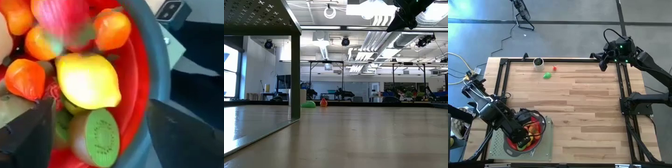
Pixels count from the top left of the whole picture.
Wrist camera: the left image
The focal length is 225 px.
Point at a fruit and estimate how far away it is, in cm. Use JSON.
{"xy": [85, 80], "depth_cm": 16.6}
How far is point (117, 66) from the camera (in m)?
0.212
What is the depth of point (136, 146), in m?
0.204
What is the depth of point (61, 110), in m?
0.204
